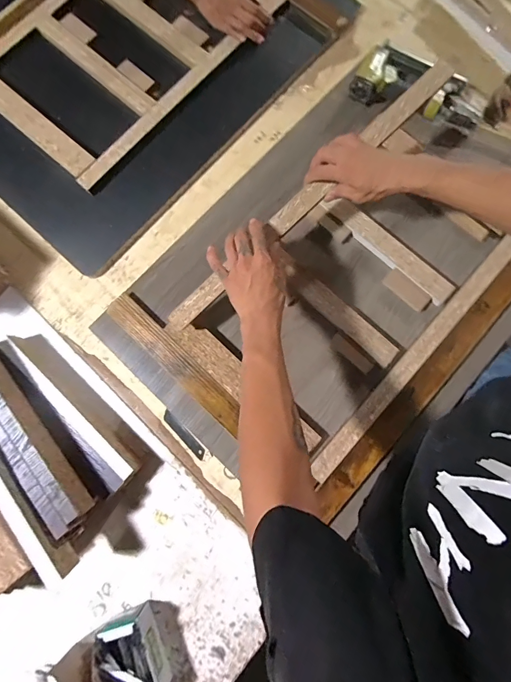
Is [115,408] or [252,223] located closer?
[252,223]

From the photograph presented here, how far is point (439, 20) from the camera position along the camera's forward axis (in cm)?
69.4

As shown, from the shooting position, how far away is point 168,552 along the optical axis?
0.62 metres

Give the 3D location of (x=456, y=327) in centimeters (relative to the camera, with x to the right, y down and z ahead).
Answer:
(33.4, -2.6, 58.6)

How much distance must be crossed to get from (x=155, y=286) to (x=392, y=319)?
43.0cm

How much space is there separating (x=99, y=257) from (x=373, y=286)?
50.6cm

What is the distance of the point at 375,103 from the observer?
655mm

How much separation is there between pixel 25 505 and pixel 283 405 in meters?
0.40

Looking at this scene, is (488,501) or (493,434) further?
(493,434)

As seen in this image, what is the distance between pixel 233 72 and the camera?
0.70 meters

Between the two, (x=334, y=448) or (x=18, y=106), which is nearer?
(x=334, y=448)

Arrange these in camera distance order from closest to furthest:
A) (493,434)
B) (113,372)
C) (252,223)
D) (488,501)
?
(488,501) → (493,434) → (252,223) → (113,372)

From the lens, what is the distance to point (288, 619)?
0.838 feet

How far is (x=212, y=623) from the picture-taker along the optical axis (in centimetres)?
60.2

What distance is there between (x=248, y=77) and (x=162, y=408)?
67.6cm

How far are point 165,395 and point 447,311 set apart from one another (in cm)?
49.9

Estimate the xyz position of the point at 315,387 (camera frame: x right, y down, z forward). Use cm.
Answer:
(10.5, 7.6, 62.7)

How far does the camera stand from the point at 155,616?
602 millimetres

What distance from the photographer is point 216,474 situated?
627mm

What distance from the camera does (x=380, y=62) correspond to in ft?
2.05

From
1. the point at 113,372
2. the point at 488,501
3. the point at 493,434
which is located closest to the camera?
the point at 488,501

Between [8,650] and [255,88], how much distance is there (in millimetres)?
1067

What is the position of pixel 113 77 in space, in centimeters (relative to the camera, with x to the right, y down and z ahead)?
(-27.5, -51.4, 67.7)
